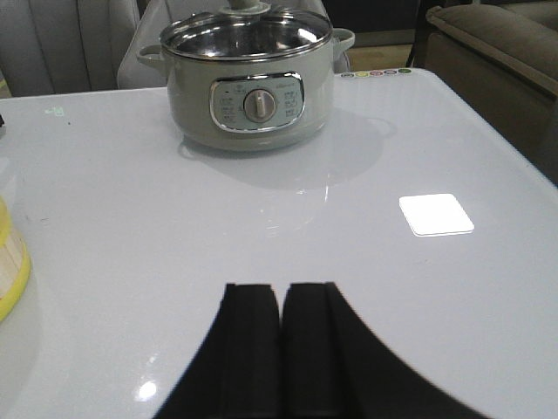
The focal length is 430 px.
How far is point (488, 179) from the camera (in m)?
0.54
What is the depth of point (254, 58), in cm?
51.6
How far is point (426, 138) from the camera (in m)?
0.63
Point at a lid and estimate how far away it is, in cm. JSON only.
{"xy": [193, 37], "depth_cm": 61.2}
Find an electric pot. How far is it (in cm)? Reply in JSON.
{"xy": [247, 69], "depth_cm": 52.0}
